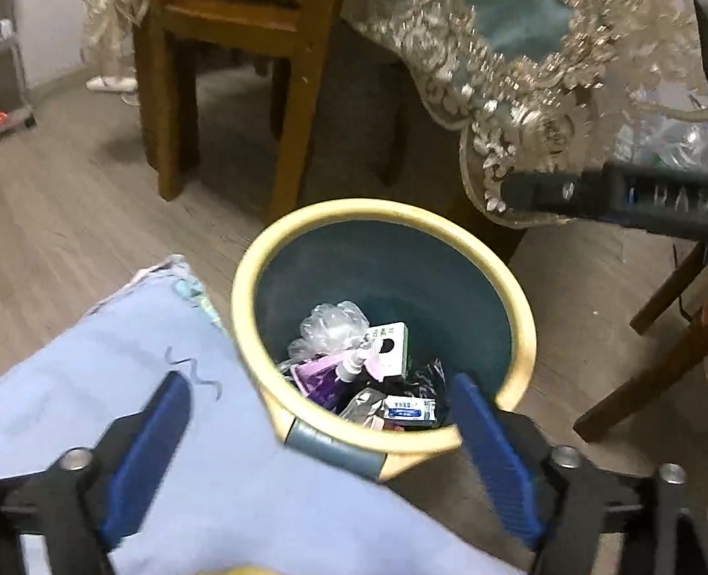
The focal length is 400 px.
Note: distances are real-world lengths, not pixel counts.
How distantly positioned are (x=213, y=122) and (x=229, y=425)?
38.44 inches

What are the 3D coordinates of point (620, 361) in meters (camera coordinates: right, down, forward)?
(0.552, 0.153, 0.690)

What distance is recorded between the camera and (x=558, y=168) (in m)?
0.347

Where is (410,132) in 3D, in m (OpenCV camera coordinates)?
(0.126, -0.332, 0.817)

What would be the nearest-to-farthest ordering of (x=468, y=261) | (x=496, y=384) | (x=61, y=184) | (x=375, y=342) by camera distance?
(x=496, y=384), (x=468, y=261), (x=375, y=342), (x=61, y=184)

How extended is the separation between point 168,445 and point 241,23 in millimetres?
525

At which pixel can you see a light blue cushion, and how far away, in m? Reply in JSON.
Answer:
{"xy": [209, 476], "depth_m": 0.236}

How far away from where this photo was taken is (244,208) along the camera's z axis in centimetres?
78.5

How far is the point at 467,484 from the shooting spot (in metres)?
0.494

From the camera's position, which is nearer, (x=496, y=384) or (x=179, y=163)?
(x=496, y=384)

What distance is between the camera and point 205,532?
20.9 centimetres

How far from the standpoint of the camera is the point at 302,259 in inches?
15.88

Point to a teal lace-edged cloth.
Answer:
(556, 64)

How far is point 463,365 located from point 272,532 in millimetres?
280

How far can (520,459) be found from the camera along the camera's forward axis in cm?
8.3

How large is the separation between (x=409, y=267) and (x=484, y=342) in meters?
0.122

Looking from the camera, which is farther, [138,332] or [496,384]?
[496,384]

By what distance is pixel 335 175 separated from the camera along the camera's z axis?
0.913m

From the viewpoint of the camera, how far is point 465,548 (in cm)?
23.3

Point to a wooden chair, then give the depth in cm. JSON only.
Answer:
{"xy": [229, 31], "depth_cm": 44.8}
